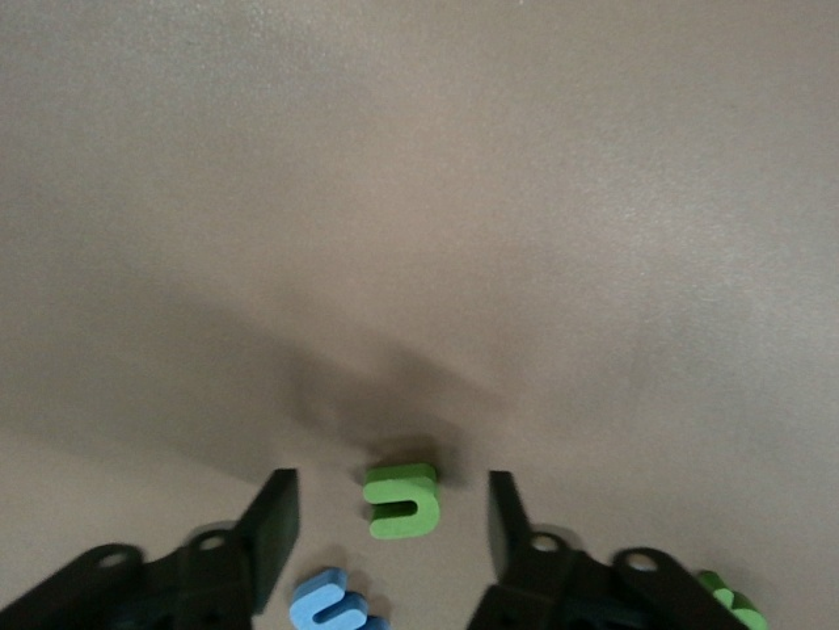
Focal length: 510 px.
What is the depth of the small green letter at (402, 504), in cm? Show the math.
Real span ≈ 2.5 cm
Edge pixels: (398, 465), (406, 537)
Apparent span = √((406 - 398)² + (537 - 465)²) = 72 px
Distance = focal length · real span / apparent span = 510 · 2.5 / 72 = 17.7 cm
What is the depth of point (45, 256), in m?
0.146
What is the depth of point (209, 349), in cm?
15.6
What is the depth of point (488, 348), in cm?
15.7
